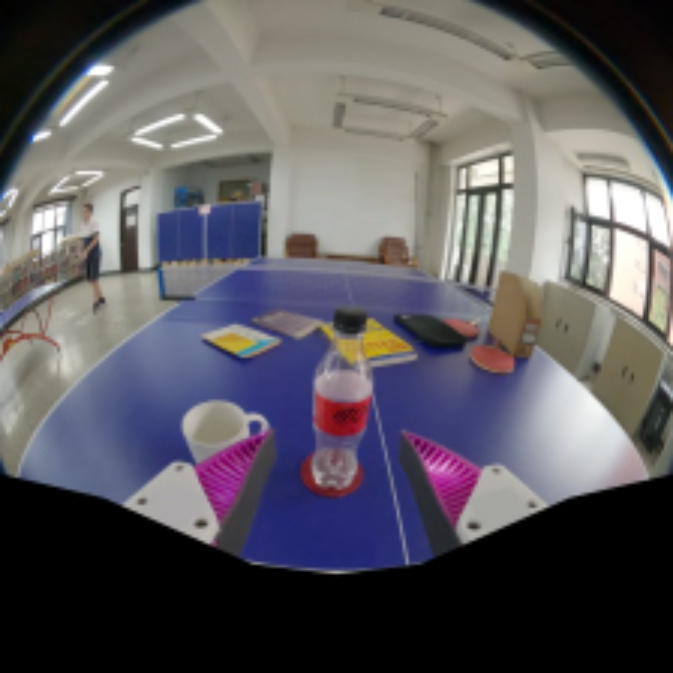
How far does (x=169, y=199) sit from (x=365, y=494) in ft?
29.169

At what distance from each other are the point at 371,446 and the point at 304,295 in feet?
2.818

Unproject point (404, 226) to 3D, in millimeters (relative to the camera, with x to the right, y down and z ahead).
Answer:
(1666, -2699, 5989)

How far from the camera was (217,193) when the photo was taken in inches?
288.21

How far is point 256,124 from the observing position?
172.65 inches

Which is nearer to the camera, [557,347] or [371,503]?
[371,503]

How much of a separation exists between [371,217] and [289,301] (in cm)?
561.6

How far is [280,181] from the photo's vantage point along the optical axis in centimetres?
509.8

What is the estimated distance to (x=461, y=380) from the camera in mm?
609

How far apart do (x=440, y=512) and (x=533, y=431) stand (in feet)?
1.635

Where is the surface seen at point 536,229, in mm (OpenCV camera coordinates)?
(2342, -1243, 2202)

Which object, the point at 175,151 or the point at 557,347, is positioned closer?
the point at 557,347

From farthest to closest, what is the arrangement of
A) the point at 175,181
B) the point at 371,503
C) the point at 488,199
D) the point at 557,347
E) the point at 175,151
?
the point at 175,181 → the point at 175,151 → the point at 488,199 → the point at 557,347 → the point at 371,503

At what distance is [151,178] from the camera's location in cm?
479.1

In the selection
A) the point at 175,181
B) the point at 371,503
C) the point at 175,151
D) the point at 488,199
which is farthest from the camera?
the point at 175,181

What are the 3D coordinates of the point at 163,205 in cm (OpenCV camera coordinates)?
(-516.4, -387.3, 580.0)

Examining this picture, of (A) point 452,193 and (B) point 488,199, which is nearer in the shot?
(B) point 488,199

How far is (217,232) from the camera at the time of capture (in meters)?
5.637

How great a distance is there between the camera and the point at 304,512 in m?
0.281

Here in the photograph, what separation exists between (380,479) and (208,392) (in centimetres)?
37.9

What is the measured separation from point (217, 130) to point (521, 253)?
18.838 feet

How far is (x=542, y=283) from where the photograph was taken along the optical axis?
8.116ft

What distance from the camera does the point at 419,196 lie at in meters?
5.663
